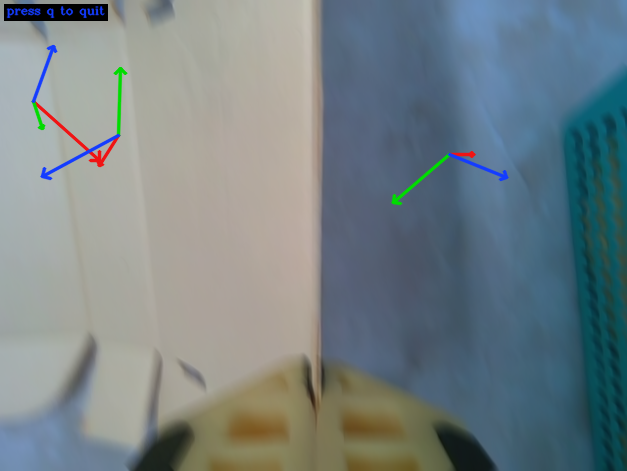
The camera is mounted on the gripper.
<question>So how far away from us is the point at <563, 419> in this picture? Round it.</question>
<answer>Around 25 centimeters.</answer>
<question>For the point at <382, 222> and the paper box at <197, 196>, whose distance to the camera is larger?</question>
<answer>The point at <382, 222>.</answer>
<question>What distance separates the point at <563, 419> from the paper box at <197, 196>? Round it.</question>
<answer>Around 27 centimeters.</answer>
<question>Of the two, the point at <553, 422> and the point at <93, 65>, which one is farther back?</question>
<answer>The point at <553, 422>.</answer>
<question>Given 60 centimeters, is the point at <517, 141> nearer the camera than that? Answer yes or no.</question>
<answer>Yes.</answer>
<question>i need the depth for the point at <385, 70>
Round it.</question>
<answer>Around 23 centimeters.</answer>
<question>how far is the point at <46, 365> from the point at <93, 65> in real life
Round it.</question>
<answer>Around 15 centimeters.</answer>
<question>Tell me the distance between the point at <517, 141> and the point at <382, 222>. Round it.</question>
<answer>Around 11 centimeters.</answer>
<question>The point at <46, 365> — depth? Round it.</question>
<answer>Around 19 centimeters.</answer>
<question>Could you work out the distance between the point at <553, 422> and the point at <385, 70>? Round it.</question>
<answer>Around 25 centimeters.</answer>
